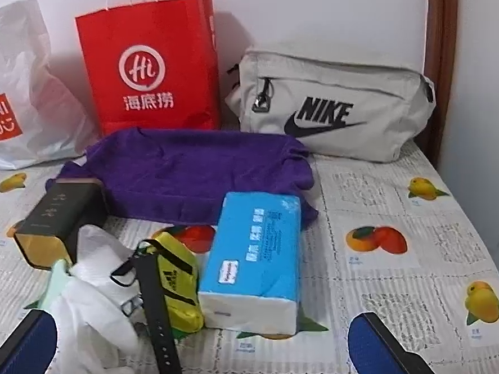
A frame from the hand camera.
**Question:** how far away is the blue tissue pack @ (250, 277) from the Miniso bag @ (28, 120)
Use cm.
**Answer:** 49.5 centimeters

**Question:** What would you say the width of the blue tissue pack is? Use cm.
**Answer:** 8.6 centimeters

